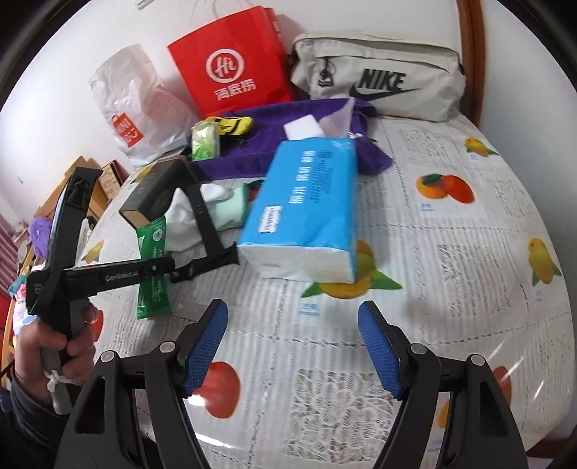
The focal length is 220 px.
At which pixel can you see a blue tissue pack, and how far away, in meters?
(306, 205), 0.173 meters

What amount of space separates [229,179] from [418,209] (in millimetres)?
272

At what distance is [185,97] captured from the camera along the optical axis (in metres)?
0.456

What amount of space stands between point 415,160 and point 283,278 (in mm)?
244

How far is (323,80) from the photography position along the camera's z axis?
34.0 cm

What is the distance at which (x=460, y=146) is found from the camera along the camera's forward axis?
0.268 metres

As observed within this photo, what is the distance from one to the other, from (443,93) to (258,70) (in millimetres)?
378

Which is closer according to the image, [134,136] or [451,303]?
[451,303]

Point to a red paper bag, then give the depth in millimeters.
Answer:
[230, 61], 334 millimeters

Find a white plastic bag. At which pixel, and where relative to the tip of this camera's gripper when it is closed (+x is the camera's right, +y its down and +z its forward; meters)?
[133,104], offset (-0.360, -0.353, 0.197)

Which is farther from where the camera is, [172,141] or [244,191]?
[172,141]

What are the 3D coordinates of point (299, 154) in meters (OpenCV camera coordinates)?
(0.007, -0.095, 0.218)

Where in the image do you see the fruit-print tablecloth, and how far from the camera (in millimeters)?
(450,252), 178 millimeters

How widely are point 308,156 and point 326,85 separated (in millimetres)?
257

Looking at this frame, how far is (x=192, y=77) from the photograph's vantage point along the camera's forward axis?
360mm

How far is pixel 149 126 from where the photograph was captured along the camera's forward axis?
38.3 cm

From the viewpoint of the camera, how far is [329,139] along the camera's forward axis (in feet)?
0.741

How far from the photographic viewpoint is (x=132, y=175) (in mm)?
495

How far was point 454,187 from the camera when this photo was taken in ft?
0.729

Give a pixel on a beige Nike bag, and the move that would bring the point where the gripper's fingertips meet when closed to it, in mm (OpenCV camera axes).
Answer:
[378, 75], offset (154, -343, 164)

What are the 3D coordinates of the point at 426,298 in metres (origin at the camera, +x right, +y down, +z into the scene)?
(0.114, 0.046, 0.162)

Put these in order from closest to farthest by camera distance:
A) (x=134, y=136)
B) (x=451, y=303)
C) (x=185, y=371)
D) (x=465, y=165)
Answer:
1. (x=185, y=371)
2. (x=451, y=303)
3. (x=465, y=165)
4. (x=134, y=136)
